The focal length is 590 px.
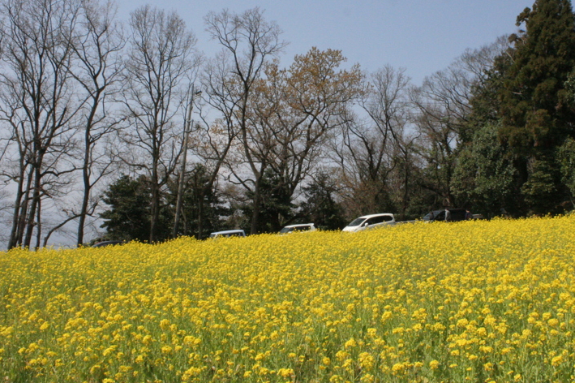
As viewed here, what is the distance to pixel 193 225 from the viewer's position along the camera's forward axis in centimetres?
4159

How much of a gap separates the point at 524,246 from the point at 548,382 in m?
6.65

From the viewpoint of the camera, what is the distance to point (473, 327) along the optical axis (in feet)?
14.2

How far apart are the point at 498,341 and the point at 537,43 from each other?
3037 centimetres

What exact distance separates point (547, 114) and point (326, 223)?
15.9 m

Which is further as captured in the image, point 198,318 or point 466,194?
point 466,194

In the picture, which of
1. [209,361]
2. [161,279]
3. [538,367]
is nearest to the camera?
[538,367]

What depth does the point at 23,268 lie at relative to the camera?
1251 cm

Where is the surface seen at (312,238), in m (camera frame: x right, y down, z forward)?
(0.68, 1.26, 15.83)

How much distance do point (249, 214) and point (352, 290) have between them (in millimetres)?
32412

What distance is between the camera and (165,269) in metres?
11.3

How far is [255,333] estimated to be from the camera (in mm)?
5437

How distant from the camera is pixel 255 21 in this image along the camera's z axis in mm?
32342

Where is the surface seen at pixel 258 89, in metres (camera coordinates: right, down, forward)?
(-1.65, -5.81, 33.75)

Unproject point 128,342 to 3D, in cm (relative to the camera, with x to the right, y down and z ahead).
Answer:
(-139, 132, 540)

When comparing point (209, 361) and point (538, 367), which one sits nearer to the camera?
point (538, 367)

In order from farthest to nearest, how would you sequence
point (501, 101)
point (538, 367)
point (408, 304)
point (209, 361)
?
point (501, 101) > point (408, 304) > point (209, 361) > point (538, 367)

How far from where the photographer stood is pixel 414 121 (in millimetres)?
40841

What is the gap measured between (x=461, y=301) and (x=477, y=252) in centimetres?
404

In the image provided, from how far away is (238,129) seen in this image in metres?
33.9

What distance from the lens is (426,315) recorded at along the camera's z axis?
5.41m

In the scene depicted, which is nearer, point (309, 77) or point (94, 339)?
point (94, 339)

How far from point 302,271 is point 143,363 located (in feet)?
15.0
